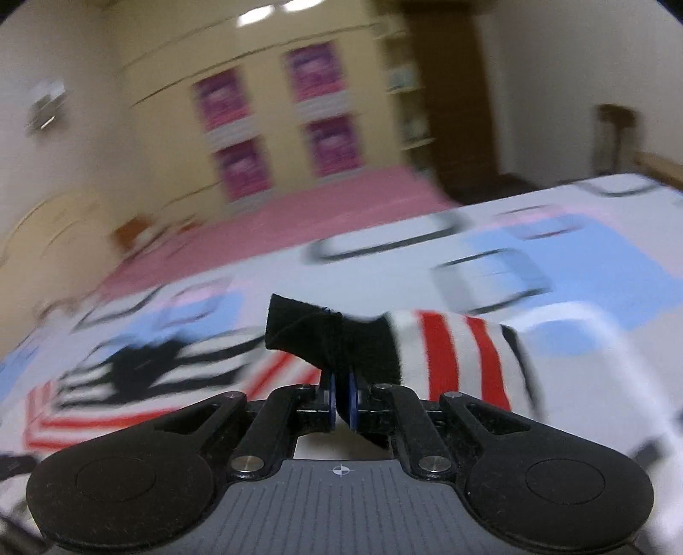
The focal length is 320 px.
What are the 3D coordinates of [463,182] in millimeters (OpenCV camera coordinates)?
(1218, -1144, 2932)

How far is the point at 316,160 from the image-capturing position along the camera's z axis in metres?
2.348

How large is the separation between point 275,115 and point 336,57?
2.137 ft

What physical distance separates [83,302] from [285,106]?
1921 millimetres

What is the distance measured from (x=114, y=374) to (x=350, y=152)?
236.6cm

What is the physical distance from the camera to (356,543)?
41 millimetres

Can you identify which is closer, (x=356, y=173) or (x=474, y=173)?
(x=356, y=173)

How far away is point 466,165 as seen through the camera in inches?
112.40

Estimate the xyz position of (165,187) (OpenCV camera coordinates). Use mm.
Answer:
(-1491, -910, 2288)

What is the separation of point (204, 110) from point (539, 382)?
2.652 m

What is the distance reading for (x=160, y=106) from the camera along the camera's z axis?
191.8 centimetres

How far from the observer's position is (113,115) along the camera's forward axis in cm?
165.5

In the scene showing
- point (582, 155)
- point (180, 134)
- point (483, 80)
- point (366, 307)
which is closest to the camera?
point (366, 307)

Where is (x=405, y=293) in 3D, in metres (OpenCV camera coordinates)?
(0.073, -0.002, 0.366)

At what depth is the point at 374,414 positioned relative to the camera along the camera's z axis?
0.090m

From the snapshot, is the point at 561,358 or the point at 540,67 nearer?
the point at 561,358

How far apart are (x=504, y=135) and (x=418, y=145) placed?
109.5 cm

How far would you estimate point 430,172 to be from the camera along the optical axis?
2.867 metres

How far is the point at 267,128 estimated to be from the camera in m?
2.168

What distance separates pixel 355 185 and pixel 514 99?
83.26 inches

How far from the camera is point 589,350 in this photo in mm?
219

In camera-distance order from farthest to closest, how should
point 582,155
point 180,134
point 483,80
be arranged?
1. point 483,80
2. point 180,134
3. point 582,155

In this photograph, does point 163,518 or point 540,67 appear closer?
point 163,518
